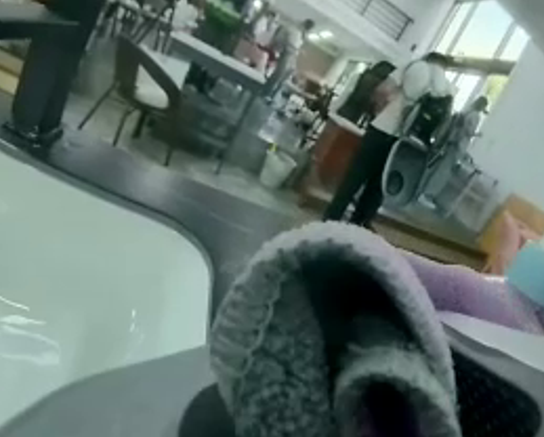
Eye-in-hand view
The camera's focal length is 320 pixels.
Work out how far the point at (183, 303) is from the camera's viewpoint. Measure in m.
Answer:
0.24 metres.
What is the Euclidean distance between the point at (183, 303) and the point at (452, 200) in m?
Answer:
3.99 metres.
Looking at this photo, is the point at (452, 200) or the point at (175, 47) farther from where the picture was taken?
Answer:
The point at (452, 200).
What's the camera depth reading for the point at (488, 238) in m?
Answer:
3.10 metres.
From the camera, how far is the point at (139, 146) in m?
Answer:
2.08 metres.
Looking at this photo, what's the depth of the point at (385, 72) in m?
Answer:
2.54 metres.
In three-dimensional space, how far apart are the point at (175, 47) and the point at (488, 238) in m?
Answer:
3.60 metres.
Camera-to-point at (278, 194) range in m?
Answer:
2.63 metres.
